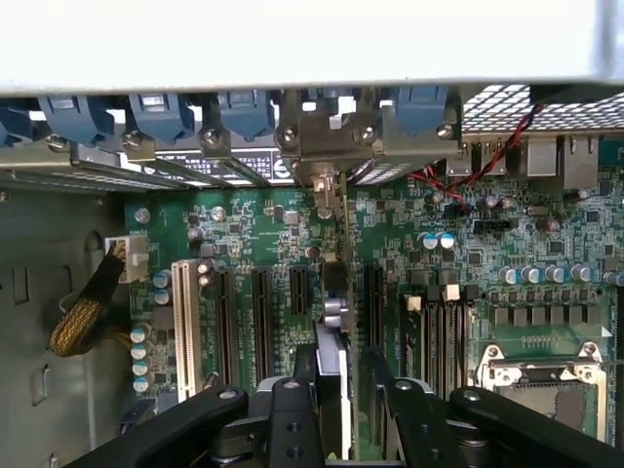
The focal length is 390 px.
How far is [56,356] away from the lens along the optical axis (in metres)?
0.164

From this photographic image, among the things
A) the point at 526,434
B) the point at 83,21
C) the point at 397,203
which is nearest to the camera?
the point at 83,21

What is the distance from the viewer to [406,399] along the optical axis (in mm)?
97

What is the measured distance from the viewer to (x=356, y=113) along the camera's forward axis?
0.329 feet

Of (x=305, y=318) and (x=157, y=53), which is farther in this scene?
(x=305, y=318)

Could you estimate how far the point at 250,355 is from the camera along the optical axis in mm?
215

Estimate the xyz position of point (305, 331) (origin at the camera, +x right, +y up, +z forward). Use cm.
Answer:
(-0.3, -5.2, 21.6)

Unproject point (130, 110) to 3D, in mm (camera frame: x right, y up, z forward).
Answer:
(-46, 32, 96)

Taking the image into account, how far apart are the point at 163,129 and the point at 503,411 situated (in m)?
0.105

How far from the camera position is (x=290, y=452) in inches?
2.91

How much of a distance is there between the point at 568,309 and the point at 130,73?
0.236m

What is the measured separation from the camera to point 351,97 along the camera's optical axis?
97 mm

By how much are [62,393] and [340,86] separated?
182mm

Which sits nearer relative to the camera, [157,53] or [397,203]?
[157,53]

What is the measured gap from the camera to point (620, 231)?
0.213 meters

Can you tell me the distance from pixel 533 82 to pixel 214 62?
50mm

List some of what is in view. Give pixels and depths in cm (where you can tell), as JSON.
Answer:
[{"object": "upright card", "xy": [343, 284]}, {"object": "motherboard", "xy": [507, 244], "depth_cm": 21.3}, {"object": "thin green gpu card", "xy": [343, 244]}]

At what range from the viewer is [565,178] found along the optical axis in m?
0.181
